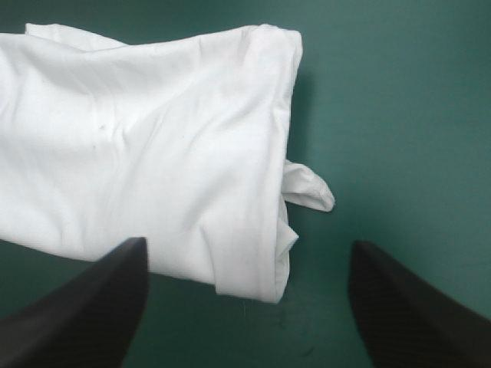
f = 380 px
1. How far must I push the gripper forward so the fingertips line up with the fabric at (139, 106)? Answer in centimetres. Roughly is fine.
17cm
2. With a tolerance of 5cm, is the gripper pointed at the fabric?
No
